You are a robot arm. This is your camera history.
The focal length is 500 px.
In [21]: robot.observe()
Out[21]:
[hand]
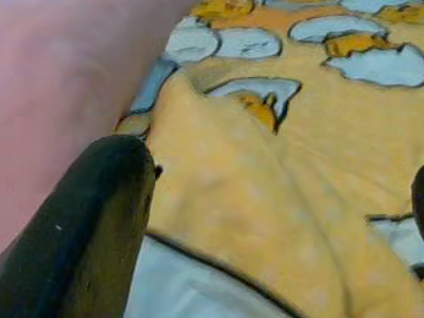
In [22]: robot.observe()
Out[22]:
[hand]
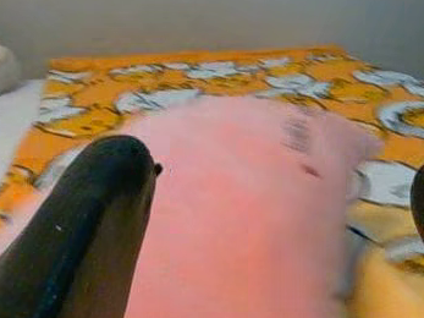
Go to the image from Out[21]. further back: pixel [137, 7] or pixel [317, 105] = pixel [317, 105]
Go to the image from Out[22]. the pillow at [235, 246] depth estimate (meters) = 0.237
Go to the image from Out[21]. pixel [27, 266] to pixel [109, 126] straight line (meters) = 0.264
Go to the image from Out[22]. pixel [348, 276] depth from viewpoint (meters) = 0.344
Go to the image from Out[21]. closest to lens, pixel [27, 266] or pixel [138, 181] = pixel [27, 266]
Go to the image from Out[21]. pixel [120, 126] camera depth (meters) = 0.389
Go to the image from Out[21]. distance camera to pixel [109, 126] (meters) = 0.323
